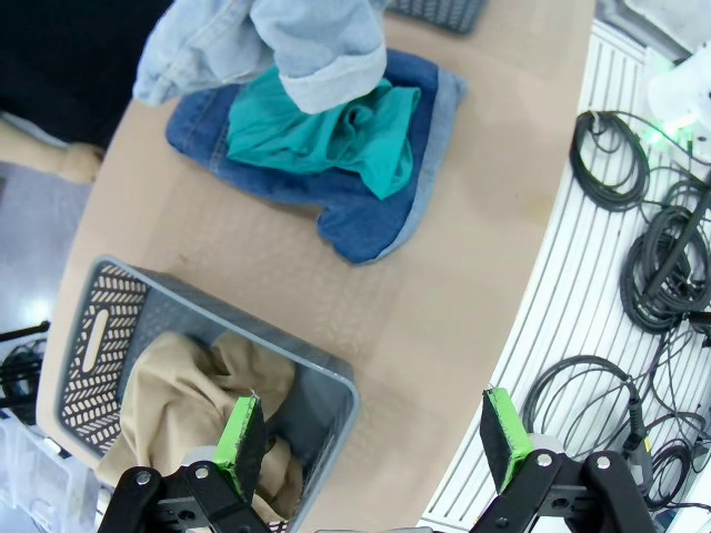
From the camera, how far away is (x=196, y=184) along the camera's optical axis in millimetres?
482

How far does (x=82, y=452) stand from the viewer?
1.567ft

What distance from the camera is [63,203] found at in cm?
137.3

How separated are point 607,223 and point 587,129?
6.66 inches

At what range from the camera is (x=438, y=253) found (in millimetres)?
466

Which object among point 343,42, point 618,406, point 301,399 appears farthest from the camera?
point 618,406

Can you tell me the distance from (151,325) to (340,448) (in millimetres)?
297

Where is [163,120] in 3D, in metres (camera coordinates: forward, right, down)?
(0.488, -0.263, -0.204)

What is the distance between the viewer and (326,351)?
46.1 cm

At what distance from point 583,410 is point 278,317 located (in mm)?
529

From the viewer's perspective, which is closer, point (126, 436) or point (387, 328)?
point (126, 436)

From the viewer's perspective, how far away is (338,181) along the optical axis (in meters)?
0.413

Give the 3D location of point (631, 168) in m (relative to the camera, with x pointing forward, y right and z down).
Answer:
(0.594, 0.500, -0.181)

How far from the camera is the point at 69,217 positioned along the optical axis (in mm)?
1368

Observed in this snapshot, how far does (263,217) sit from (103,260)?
196mm

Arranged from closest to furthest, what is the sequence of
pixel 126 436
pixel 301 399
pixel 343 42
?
pixel 343 42, pixel 126 436, pixel 301 399

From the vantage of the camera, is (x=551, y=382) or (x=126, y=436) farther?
(x=551, y=382)

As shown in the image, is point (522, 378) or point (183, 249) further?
point (522, 378)

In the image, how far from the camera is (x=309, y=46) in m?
0.168

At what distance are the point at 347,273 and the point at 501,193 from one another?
0.212m

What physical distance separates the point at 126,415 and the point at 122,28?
0.582m

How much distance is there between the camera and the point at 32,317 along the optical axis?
1.355 meters

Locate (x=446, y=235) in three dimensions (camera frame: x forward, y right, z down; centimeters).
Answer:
(46.7, 10.7, -3.8)
